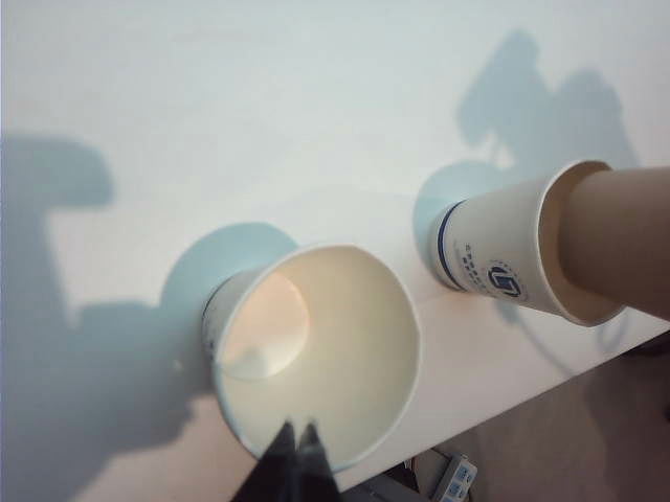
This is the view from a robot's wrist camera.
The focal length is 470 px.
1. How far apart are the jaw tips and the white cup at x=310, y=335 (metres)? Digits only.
0.148
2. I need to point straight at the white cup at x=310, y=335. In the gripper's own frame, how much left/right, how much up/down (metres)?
left by 0.009 and down by 0.075
